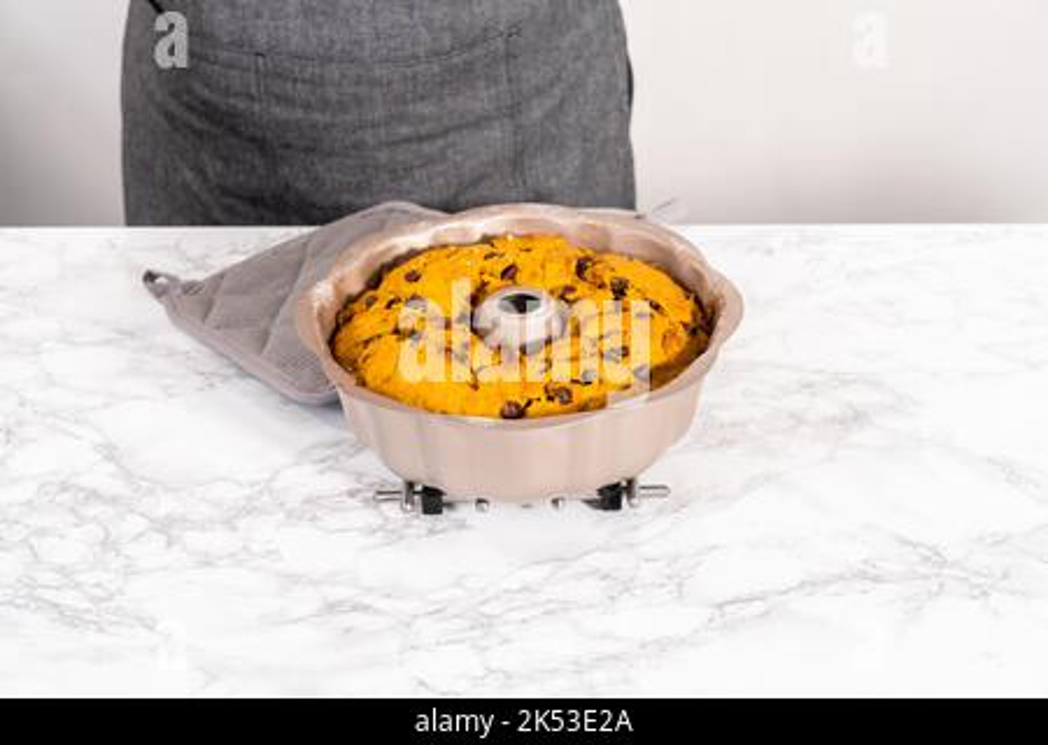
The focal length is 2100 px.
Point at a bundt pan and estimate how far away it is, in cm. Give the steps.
Position in the image: (522, 438)
Edge pixels: (331, 378), (713, 359)
Size in the image = sqrt((713 - 331)^2 + (378 - 359)^2) = 382 px
Real size: about 22.1 cm
Depth = focal length * real size / size in the image = 2100 * 22.1 / 382 = 121.5 cm
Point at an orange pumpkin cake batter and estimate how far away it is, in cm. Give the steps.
Position in the image: (527, 380)
Edge pixels: (331, 338), (704, 324)
Size in the image = sqrt((704 - 331)^2 + (338 - 324)^2) = 373 px
Real size: about 22.4 cm
Depth = focal length * real size / size in the image = 2100 * 22.4 / 373 = 126.1 cm
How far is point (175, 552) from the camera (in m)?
1.283
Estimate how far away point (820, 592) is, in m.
1.243
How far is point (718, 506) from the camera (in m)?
1.310
